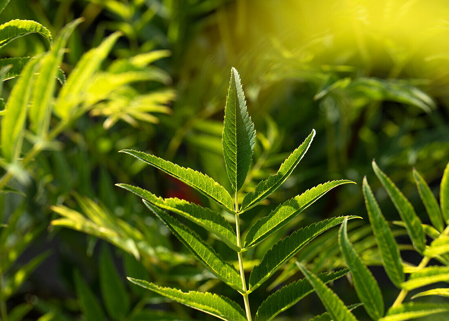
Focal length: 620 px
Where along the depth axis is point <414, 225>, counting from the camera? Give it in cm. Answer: 37.1 centimeters
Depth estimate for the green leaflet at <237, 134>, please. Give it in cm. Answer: 31.5 centimeters
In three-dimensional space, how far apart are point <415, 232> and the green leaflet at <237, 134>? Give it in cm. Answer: 13.5 centimeters
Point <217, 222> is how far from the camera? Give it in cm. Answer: 33.9 centimeters
